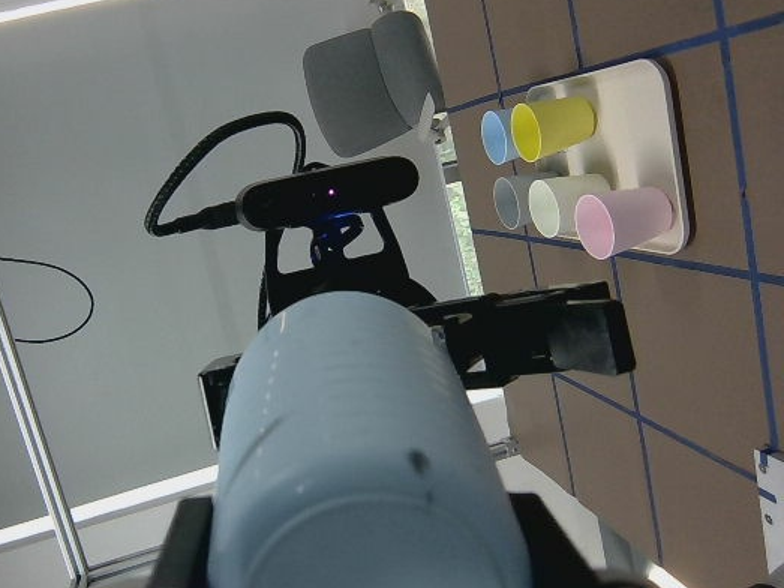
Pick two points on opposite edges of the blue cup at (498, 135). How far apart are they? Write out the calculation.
True span ≈ 7.3 cm
Edges: (494, 112), (503, 163)
Span in the image = sqrt((503 - 494)^2 + (163 - 112)^2) = 52 px
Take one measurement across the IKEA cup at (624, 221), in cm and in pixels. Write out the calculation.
True span ≈ 6.5 cm
Edges: (620, 191), (629, 248)
Span in the image = sqrt((629 - 620)^2 + (248 - 191)^2) = 58 px
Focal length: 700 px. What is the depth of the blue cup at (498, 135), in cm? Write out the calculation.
Distance from the camera = focal length * true span / span in the image = 700 * 7.3 / 52 = 98.3 cm
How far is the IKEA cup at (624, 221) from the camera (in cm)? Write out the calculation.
Distance from the camera = focal length * true span / span in the image = 700 * 6.5 / 58 = 78.4 cm
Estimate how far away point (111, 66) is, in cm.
237.1
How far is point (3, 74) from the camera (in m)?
2.348
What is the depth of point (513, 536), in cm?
11.7
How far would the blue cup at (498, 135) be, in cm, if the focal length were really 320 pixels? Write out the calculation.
Distance from the camera = focal length * true span / span in the image = 320 * 7.3 / 52 = 44.9 cm
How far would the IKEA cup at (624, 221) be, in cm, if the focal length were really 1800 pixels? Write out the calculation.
Distance from the camera = focal length * true span / span in the image = 1800 * 6.5 / 58 = 201.7 cm
